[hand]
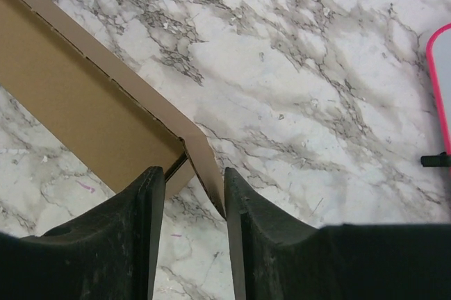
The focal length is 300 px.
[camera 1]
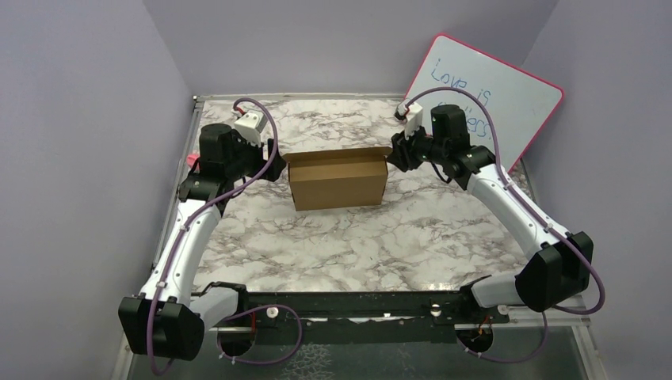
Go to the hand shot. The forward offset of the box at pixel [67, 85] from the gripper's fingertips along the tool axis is 6 cm.
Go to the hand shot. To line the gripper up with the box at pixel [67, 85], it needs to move 8 cm to the left.
